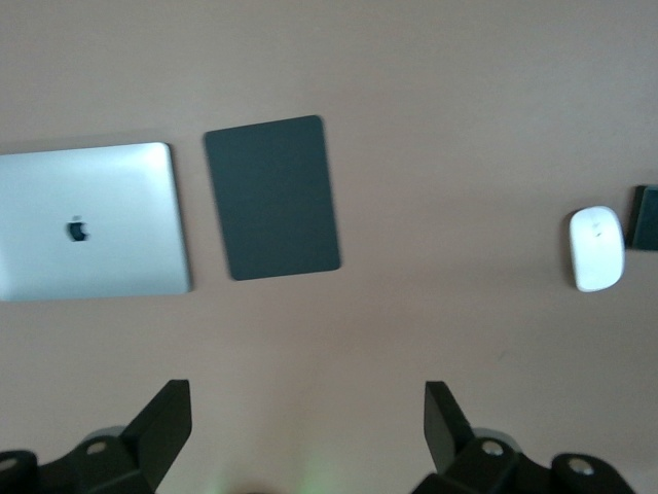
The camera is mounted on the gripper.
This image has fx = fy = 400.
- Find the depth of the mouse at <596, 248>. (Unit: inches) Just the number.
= 19.8
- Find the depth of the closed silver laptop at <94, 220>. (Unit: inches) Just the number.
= 22.0
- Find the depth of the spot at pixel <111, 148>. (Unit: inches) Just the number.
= 21.0
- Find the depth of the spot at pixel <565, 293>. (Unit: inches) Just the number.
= 21.6
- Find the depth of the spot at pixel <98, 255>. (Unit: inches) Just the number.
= 22.5
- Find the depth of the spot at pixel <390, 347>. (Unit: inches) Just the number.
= 23.0
